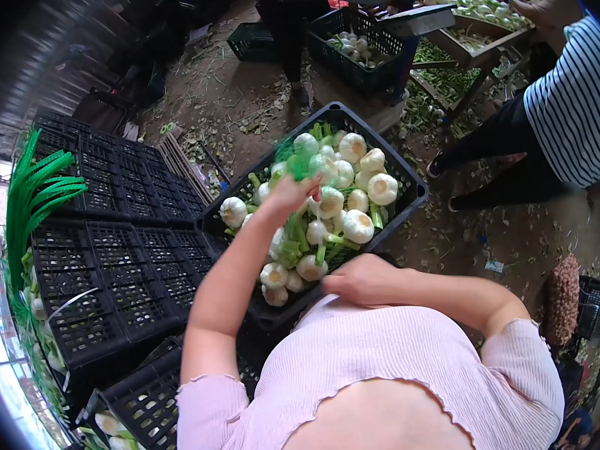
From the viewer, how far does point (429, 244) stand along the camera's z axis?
4.151ft

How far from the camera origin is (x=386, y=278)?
11.59 inches

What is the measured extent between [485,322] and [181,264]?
3.352ft

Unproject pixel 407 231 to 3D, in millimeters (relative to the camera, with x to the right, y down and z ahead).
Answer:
(650, 34, 1300)

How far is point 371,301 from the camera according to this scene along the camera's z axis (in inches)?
11.47

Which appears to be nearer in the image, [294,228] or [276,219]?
[276,219]

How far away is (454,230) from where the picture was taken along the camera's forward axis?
1.227 metres

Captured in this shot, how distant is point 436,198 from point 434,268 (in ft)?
1.442

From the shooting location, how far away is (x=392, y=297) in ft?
0.914

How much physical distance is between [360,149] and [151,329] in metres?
0.732

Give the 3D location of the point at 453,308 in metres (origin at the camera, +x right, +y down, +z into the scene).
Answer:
(0.207, 0.111, 0.249)

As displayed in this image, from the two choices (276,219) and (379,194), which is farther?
(379,194)

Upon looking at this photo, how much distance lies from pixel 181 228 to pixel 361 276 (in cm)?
104.8

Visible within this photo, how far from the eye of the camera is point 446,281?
0.264 meters

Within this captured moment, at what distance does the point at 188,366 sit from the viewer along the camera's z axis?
0.750 ft

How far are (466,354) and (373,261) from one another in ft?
0.615

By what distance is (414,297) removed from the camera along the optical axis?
27.0cm

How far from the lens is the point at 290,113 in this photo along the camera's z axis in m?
1.544

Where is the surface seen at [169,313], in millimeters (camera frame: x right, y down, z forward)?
(-433, 284, 635)

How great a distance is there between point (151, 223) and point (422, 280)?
1015 mm
